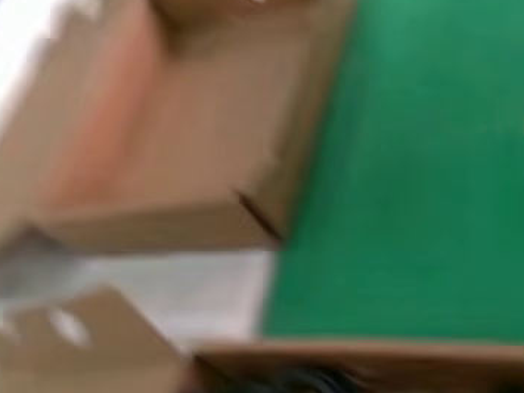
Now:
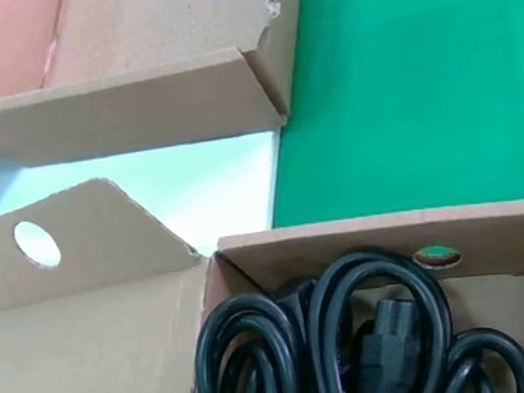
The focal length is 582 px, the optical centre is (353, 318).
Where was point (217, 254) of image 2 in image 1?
[194, 355]
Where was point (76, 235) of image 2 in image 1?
[94, 325]
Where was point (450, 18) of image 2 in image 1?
[427, 167]
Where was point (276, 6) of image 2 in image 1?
[275, 157]
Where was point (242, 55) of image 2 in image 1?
[239, 196]
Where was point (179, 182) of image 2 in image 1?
[193, 284]
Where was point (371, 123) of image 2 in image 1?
[348, 251]
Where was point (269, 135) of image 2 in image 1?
[264, 254]
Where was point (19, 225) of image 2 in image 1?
[56, 312]
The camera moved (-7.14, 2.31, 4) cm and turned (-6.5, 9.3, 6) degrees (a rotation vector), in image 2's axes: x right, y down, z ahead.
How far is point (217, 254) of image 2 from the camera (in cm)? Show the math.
Match in image 1: (194, 355)
Lens distortion: small
Without the rotation = (194, 355) rotated by (6.5, -9.3, -6) degrees = (89, 312)
Shift in x = 89 − 217 = -128 px
Pixels from centre = 89 − 353 = -264 px
Depth = (focal length × move right − pixels from centre × move ahead) / shift = (582 × (-7.14) − (-264) × 4) / (-128) = (-4155.48 − (-1056)) / (-128) = -3099.48 / (-128) = 24.2 cm
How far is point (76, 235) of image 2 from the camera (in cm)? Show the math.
Match in image 1: (94, 325)
Lens distortion: small
Without the rotation = (94, 325) rotated by (6.5, -9.3, -6) degrees = (-31, 291)
Shift in x = -31 − 76 = -107 px
Pixels from centre = -31 − 353 = -384 px
Depth = (focal length × move right − pixels from centre × move ahead) / shift = (582 × (-7.14) − (-384) × 4) / (-107) = (-4155.48 − (-1536)) / (-107) = -2619.48 / (-107) = 24.5 cm
